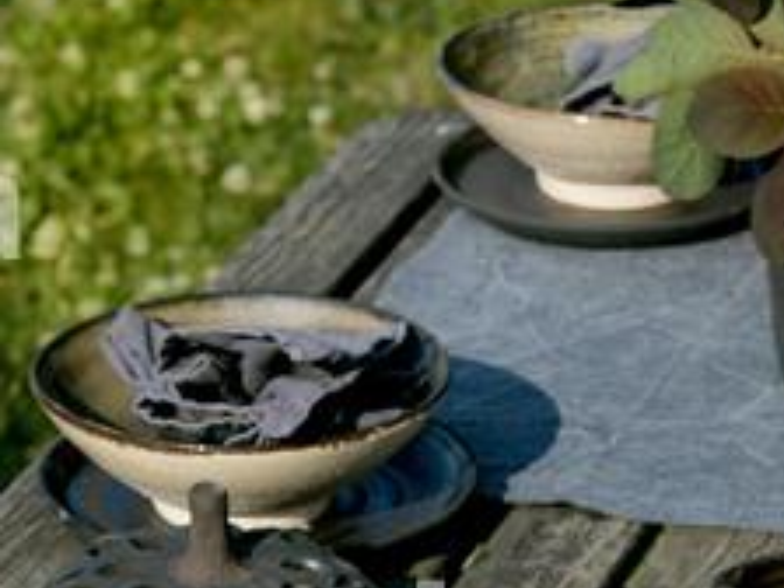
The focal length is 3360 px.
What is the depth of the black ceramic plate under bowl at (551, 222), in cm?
336.9
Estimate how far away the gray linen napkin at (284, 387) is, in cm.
271.7
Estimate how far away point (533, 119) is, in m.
3.396
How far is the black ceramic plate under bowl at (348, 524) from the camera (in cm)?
282.2
